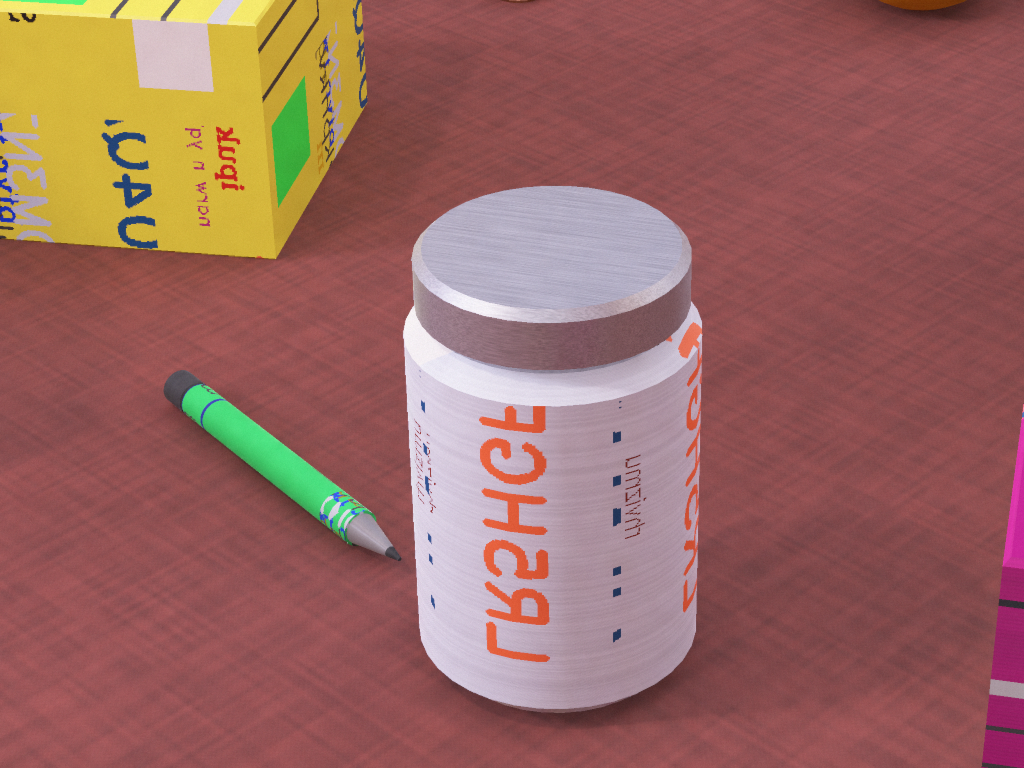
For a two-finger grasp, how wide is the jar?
6.2 centimetres
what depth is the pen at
60.3 centimetres
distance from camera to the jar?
48.5 centimetres
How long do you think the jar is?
11.5 centimetres
